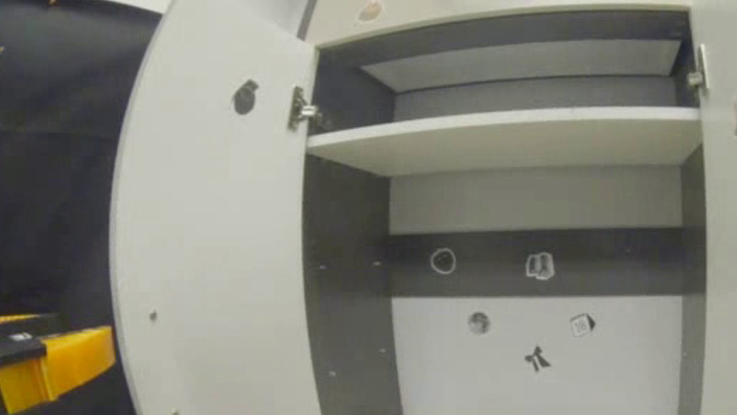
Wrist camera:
> I need to know: is the surface at (x=440, y=249) over 100 centimeters from the camera? Yes or no?
no
> how far away is the surface at (x=442, y=234) from the camera in this shot
roughly 77.8 centimeters
> Estimate the real-world distance between the surface at (x=442, y=234) and the surface at (x=490, y=390).
roughly 32.0 centimeters
> Which one is less deep in the scene, the surface at (x=403, y=3) or the surface at (x=521, y=108)?
the surface at (x=403, y=3)
> At what distance from the camera does the surface at (x=606, y=203) appear?
roughly 64.1 centimeters
> Which is closer to the camera if you compare the surface at (x=221, y=268) and the surface at (x=490, y=390)?
the surface at (x=221, y=268)
